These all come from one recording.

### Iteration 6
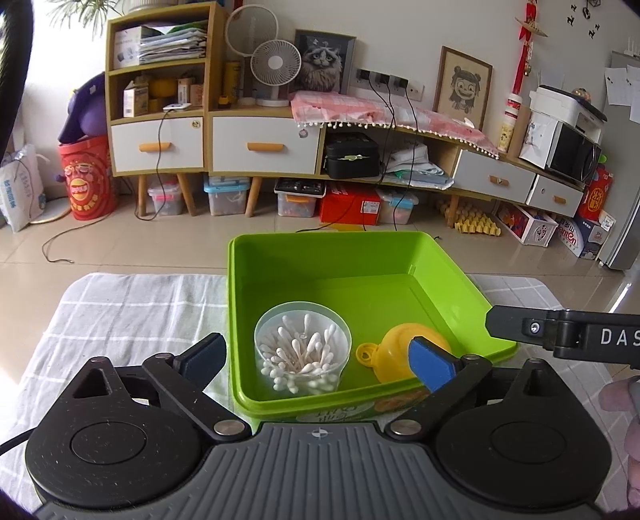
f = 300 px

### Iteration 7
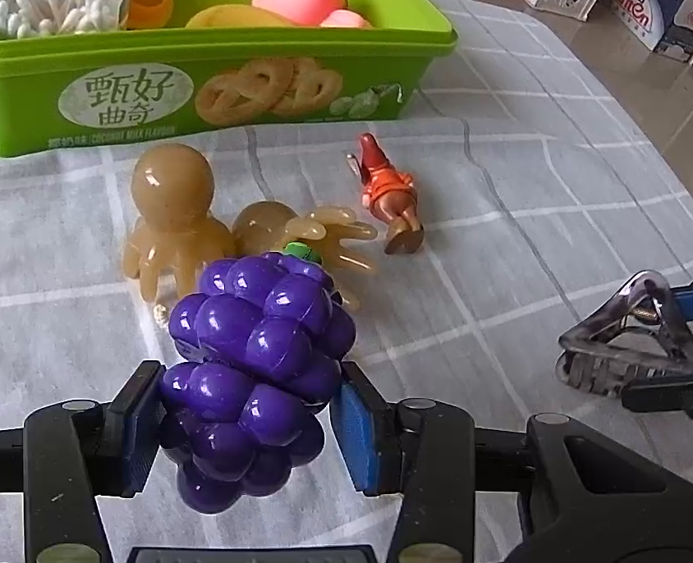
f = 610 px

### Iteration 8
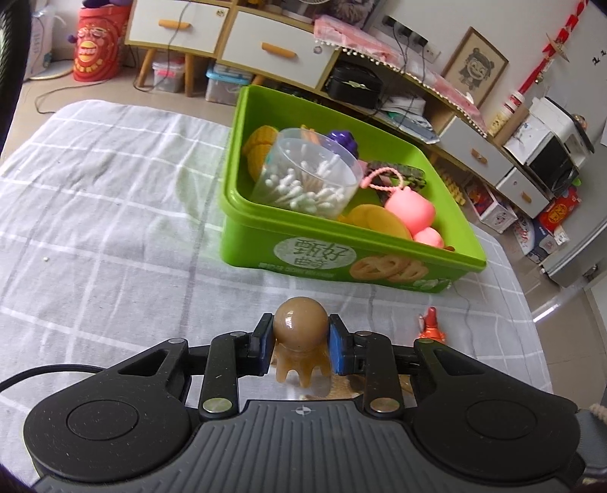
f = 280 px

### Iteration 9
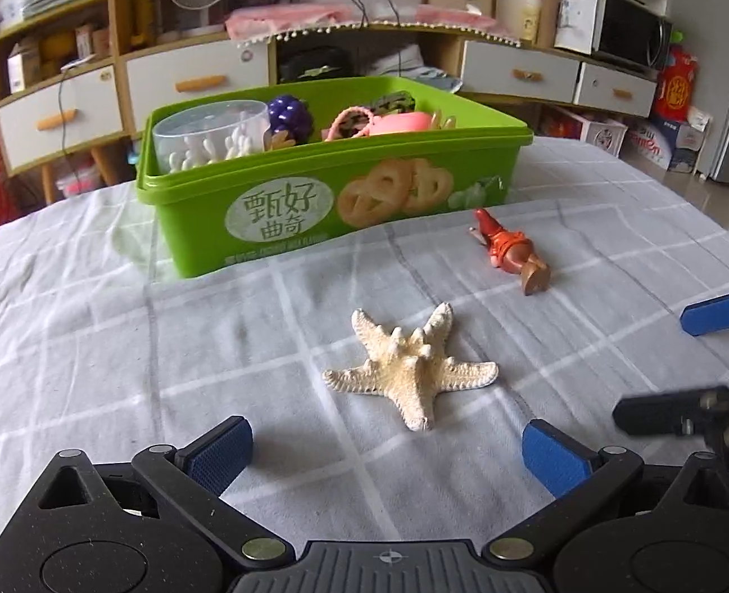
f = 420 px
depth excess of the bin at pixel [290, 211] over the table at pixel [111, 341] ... 36 millimetres.
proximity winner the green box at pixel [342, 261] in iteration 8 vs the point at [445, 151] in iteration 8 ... The green box at pixel [342, 261] in iteration 8.
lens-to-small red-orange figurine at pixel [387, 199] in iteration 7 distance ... 286 millimetres.
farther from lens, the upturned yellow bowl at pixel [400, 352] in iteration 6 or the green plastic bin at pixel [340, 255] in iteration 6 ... The green plastic bin.
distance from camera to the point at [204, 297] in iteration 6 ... 330 millimetres.
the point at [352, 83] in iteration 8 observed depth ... 838 millimetres.
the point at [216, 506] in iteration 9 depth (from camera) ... 70 millimetres.
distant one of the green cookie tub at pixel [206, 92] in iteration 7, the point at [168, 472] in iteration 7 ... The green cookie tub at pixel [206, 92] in iteration 7.
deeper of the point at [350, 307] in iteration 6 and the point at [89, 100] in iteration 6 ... The point at [89, 100] in iteration 6.
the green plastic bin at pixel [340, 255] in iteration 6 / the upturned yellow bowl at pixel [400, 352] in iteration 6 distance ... 150 millimetres.
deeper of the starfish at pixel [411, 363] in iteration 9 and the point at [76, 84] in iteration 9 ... The point at [76, 84] in iteration 9.
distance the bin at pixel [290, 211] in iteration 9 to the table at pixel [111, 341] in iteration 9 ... 119 millimetres.
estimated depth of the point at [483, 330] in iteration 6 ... 276 millimetres.
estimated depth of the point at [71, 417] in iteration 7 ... 95 millimetres.
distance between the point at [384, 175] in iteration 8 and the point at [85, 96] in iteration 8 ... 1147 millimetres.
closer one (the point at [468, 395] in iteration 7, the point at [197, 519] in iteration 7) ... The point at [197, 519] in iteration 7.
